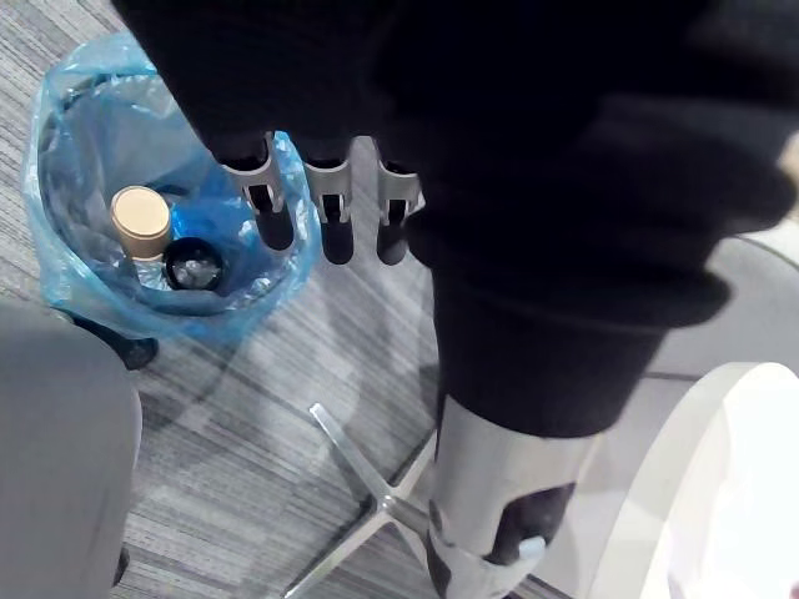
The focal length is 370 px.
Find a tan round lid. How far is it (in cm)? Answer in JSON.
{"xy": [140, 211], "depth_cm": 36.9}
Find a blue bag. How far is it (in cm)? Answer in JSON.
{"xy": [98, 86], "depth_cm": 28.4}
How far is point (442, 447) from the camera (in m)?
0.081
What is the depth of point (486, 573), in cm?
8.9
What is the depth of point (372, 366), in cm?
71.0
